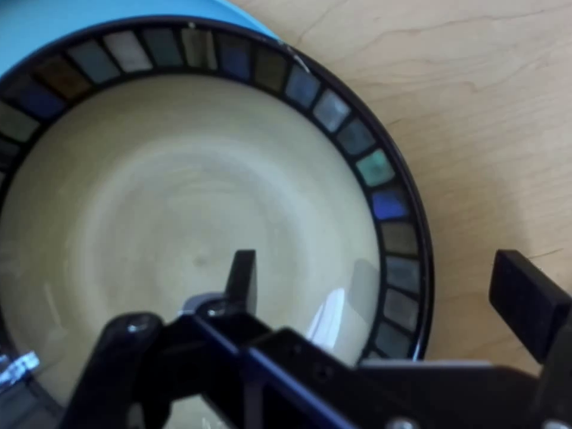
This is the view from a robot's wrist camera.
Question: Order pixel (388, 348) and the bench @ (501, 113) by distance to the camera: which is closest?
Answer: pixel (388, 348)

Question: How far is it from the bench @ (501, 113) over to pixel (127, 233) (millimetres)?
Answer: roughly 190 millimeters

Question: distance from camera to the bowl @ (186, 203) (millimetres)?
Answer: roughly 213 millimeters

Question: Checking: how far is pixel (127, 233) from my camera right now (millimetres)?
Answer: roughly 214 millimeters

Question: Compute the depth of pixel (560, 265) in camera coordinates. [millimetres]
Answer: roughly 210 millimeters

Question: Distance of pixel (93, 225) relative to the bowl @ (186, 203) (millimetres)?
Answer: roughly 45 millimeters

